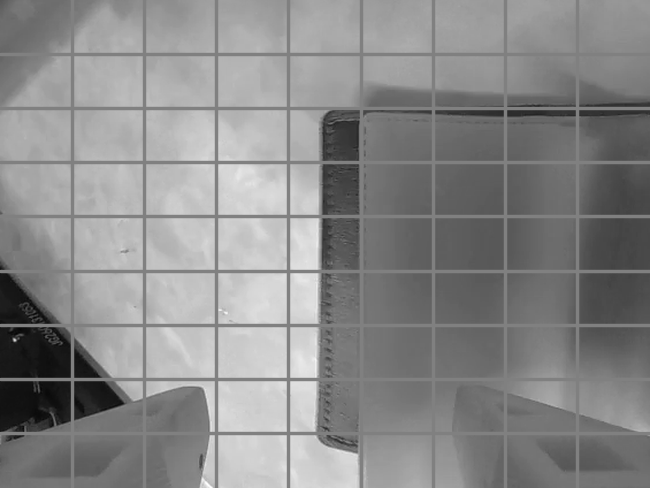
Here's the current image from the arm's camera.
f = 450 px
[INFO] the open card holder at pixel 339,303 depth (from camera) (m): 0.149
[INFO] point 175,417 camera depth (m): 0.078
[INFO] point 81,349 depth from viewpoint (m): 0.264
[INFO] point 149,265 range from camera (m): 0.213
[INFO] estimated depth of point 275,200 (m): 0.164
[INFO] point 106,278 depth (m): 0.235
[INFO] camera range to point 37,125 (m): 0.246
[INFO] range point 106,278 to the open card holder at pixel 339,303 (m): 0.146
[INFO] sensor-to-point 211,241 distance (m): 0.187
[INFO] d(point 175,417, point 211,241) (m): 0.115
